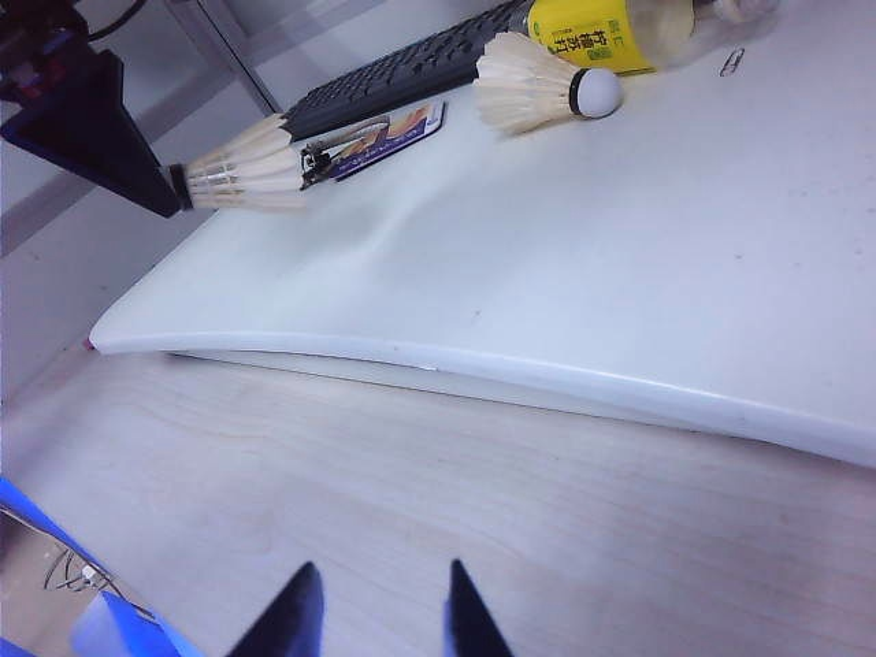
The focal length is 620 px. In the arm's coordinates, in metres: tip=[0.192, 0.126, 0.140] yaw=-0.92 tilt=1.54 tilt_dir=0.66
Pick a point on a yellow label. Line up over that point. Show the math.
Yellow label: at (589, 33)
Spot straight below the gripper: below the picture
Offset right in the picture ≈ 0.090 m
Offset up in the picture ≈ 0.363 m
Picture right, in the arm's axes = (cos(yaw), sin(yaw)) = (cos(-0.92), sin(-0.92)) = (0.606, -0.796)
Picture up, in the arm's axes = (-sin(yaw), cos(yaw)) = (0.796, 0.606)
Move = offset right · picture right + offset up · picture up = 0.090 · (0.606, -0.796) + 0.363 · (0.796, 0.606) = (0.343, 0.148) m
New position = tip + move = (0.192, 0.126) + (0.343, 0.148) = (0.535, 0.274) m
Length of the move = √(0.343² + 0.148²) = 0.374 m
Lined up before the move (within 0.02 m)? 0.374 ≥ 0.02, so no
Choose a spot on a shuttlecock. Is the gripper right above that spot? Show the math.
Shuttlecock: at (527, 88)
Spot straight below the gripper: below the picture
Offset right in the picture ≈ 0.045 m
Offset up in the picture ≈ 0.339 m
Picture right, in the arm's axes = (cos(yaw), sin(yaw)) = (cos(-0.92), sin(-0.92)) = (0.606, -0.796)
Picture up, in the arm's axes = (-sin(yaw), cos(yaw)) = (0.796, 0.606)
Move = offset right · picture right + offset up · picture up = 0.045 · (0.606, -0.796) + 0.339 · (0.796, 0.606) = (0.297, 0.170) m
New position = tip + move = (0.192, 0.126) + (0.297, 0.170) = (0.489, 0.296) m
Length of the move = √(0.297² + 0.170²) = 0.342 m
Lined up (within 0.02 m)? 0.342 ≥ 0.02, so no
